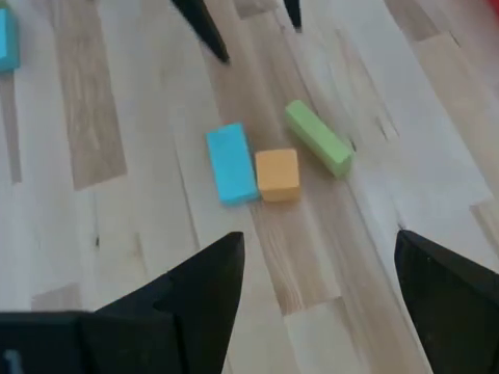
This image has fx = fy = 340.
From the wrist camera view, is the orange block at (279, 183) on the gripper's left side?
yes
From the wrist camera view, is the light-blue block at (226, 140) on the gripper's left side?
yes
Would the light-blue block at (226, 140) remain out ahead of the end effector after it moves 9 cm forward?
yes
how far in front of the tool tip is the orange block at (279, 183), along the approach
Roughly 12 cm.
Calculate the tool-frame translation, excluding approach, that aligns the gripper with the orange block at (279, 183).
2 cm left / 2 cm down.
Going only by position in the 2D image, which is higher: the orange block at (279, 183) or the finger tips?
The orange block at (279, 183).
